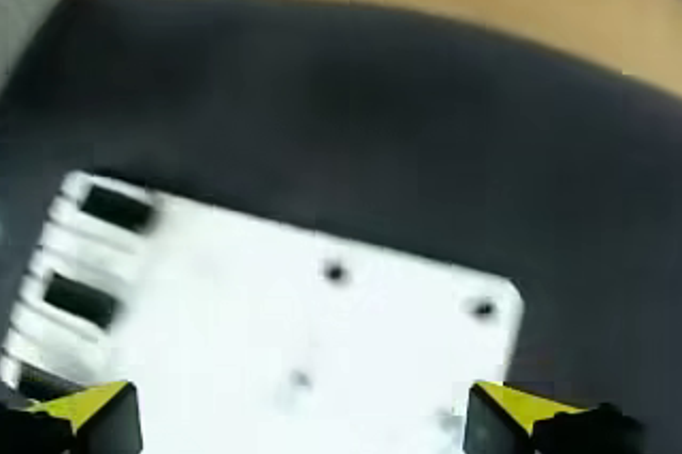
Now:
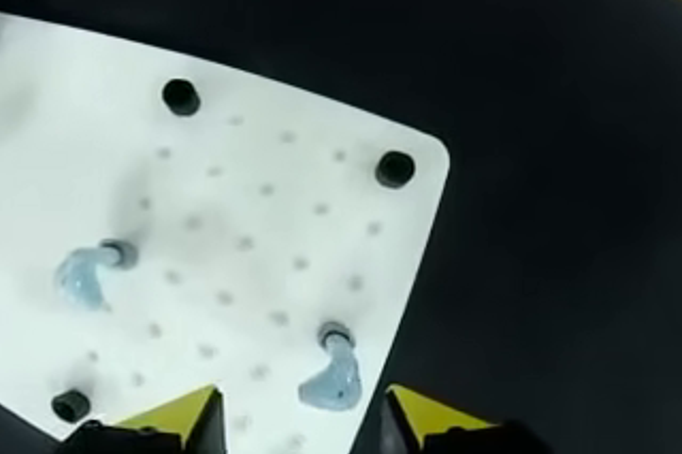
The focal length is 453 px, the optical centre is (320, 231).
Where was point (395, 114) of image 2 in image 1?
[481, 262]
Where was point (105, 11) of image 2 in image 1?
[256, 198]
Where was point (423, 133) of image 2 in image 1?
[501, 279]
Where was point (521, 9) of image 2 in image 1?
[560, 162]
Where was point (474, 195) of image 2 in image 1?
[536, 315]
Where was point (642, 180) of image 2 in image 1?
[661, 276]
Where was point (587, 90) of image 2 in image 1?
[614, 217]
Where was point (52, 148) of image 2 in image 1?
[235, 307]
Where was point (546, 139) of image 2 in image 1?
[585, 264]
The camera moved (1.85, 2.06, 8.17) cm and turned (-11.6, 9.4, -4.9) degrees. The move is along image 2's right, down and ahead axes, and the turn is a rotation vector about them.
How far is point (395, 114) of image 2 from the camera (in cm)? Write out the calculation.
In image 1: (481, 262)
Lens distortion: too large to triangulate
Estimated depth ~ 16.9 cm
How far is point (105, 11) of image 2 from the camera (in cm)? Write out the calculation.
In image 1: (256, 198)
Lens distortion: too large to triangulate
Estimated depth ~ 16.8 cm
